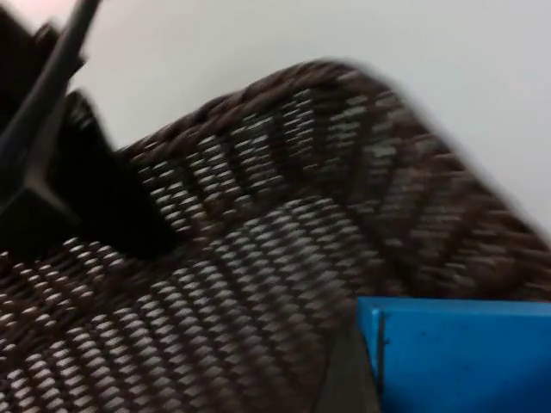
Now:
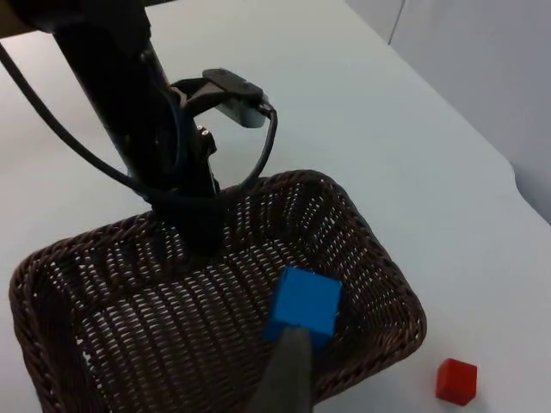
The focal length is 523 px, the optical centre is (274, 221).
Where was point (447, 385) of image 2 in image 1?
out of view
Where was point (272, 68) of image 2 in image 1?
out of view
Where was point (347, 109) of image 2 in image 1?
out of view
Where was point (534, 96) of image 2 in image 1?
out of view
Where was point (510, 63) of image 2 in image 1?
out of view
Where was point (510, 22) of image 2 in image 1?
out of view
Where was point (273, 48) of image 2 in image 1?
out of view
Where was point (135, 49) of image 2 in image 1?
moved
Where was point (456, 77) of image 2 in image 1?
out of view
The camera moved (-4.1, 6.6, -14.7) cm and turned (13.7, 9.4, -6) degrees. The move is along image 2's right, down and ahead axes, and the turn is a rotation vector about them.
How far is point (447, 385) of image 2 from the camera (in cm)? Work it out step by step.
In image 1: out of view, so can't triangulate
Depth: about 47.9 cm
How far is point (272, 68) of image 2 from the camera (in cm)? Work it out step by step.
In image 1: out of view, so can't triangulate
Depth: about 74.5 cm
